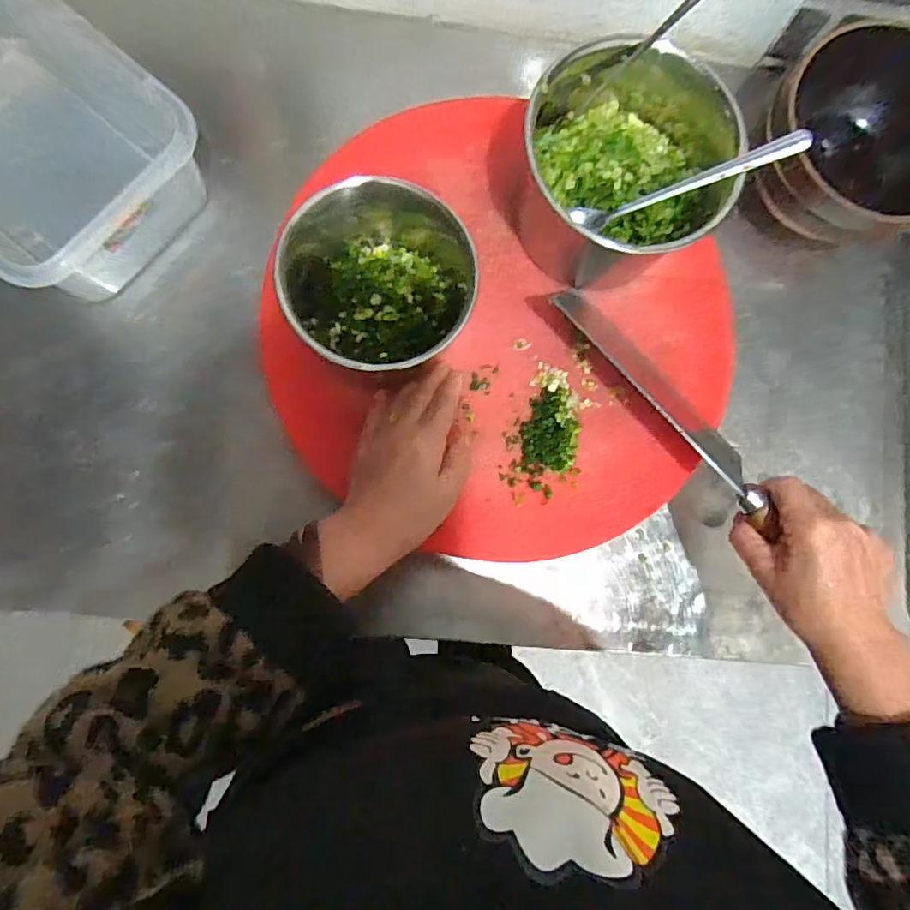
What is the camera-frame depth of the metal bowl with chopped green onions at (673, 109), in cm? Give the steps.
Edge pixels: (617, 34), (617, 287)
Real span across the view ≈ 20.6 cm
Span in pixels = 287 − 34 = 253 px
Focal length ≈ 540 px
Distance = focal length × real span / span in pixels = 540 × 20.6 / 253 = 44.0 cm
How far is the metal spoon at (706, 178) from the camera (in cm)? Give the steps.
Edge pixels: (574, 224), (814, 140)
Real span across the view ≈ 18.8 cm
Span in pixels = √((814 − 574)² + (224 − 140)²) = 254 px
Distance = focal length × real span / span in pixels = 540 × 18.8 / 254 = 40.0 cm
